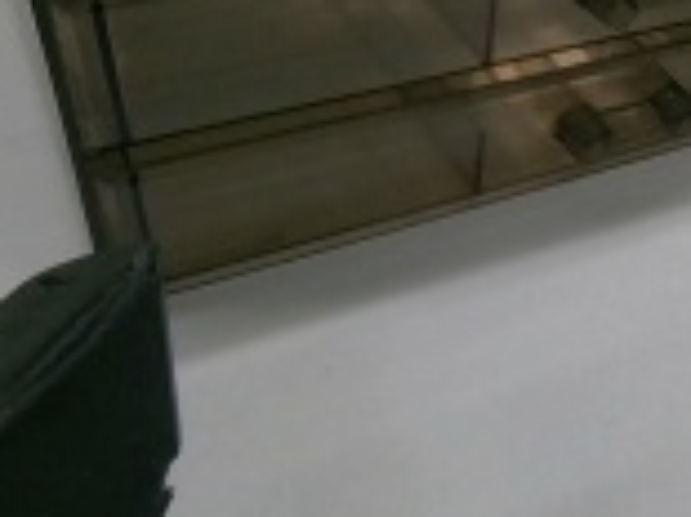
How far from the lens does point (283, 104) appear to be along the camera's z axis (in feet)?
0.598

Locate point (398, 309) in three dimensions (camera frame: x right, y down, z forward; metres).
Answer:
(0.012, 0.010, 0.201)

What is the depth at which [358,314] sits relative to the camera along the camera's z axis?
20.0cm

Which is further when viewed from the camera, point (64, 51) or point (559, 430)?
point (559, 430)

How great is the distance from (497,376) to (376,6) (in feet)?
0.243

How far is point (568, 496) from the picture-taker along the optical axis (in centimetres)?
16.9

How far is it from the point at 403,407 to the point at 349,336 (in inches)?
0.79

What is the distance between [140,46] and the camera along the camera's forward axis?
16.4cm

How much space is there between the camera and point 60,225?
21.8 cm

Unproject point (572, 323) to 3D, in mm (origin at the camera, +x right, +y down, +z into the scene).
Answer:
(48, 13, 198)

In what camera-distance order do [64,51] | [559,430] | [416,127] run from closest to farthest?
[64,51]
[559,430]
[416,127]

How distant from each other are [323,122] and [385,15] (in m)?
0.024

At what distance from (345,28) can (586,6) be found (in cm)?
5.1

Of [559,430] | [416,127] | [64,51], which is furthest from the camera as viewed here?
[416,127]

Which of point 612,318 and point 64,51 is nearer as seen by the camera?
point 64,51

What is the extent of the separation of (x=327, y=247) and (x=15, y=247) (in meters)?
0.065

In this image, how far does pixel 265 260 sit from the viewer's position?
0.687 feet

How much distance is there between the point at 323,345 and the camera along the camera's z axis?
0.194m

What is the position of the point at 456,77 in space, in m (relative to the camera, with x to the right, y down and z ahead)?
(0.023, -0.037, 0.194)

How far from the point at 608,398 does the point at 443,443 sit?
3.4 centimetres

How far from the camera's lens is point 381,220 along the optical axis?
0.216 meters

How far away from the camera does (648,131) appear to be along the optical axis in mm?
227

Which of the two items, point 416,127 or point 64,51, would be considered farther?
point 416,127
